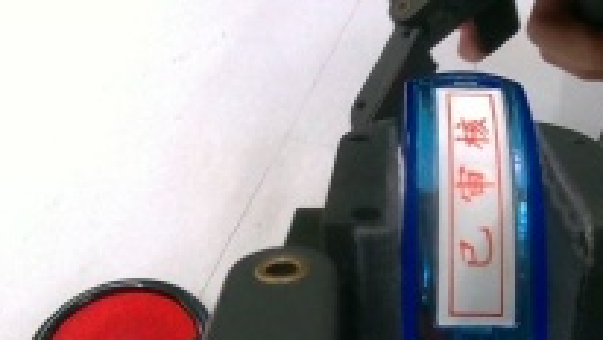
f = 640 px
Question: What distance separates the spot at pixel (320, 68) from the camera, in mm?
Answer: 407 millimeters

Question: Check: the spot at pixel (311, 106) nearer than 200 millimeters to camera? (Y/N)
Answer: N

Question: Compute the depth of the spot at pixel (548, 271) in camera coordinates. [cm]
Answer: 8.9 centimeters

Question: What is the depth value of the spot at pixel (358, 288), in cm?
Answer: 8.3 centimeters

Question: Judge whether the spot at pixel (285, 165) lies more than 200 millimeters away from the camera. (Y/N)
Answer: Y

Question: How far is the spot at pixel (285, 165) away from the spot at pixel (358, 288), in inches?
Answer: 10.3 inches

